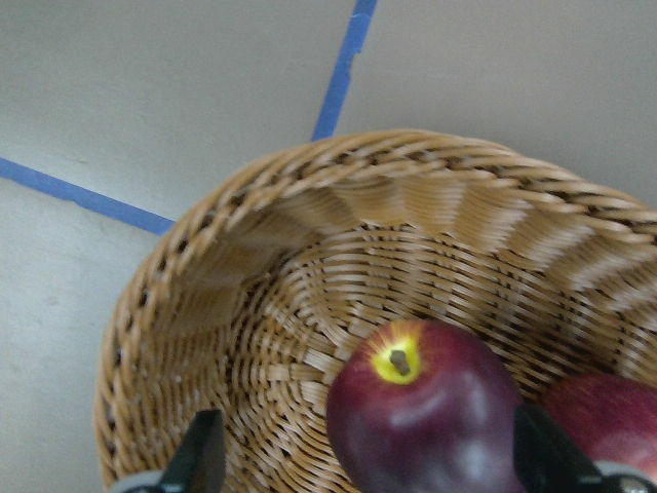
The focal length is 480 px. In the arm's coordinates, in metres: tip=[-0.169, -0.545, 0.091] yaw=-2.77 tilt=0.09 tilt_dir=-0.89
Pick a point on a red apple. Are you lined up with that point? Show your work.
Red apple: pixel (423, 401)
Spot straight below the gripper: (363, 394)
Error right in the image ≈ 0.022 m
Error up in the image ≈ 0.000 m
Image right, in the arm's axes = (cos(yaw), sin(yaw)) = (cos(-2.77), sin(-2.77)) = (-0.932, -0.363)
Image up, in the arm's axes = (-sin(yaw), cos(yaw)) = (0.363, -0.932)
Move = error right * image right + error up * image up = 0.022 * (-0.932, -0.363) + 0.000 * (0.363, -0.932) = (-0.021, -0.008) m
New position = tip + move = (-0.169, -0.545) + (-0.021, -0.008) = (-0.190, -0.553) m
Length of the move = sqrt((-0.021)^2 + (-0.008)^2) = 0.022 m
Lined up (within 0.02 m)? 0.022 >= 0.02, so no
